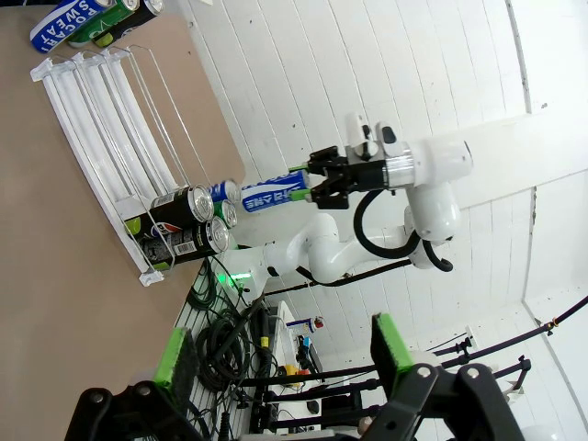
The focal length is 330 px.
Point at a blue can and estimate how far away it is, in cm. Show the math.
Location: (272, 192)
Edge pixels: (242, 201), (307, 181)
Span in the image = sqrt((307 - 242)^2 + (201 - 181)^2) = 68 px
Real span: about 12.9 cm
Depth = focal length * real span / span in the image = 330 * 12.9 / 68 = 62.6 cm
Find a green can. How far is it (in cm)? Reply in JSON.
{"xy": [225, 210], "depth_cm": 54.3}
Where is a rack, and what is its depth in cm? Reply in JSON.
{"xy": [98, 92], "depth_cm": 46.1}
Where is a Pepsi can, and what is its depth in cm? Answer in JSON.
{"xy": [227, 190], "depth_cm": 59.7}
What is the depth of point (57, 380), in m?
0.282
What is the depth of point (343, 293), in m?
2.500
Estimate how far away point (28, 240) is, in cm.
30.0
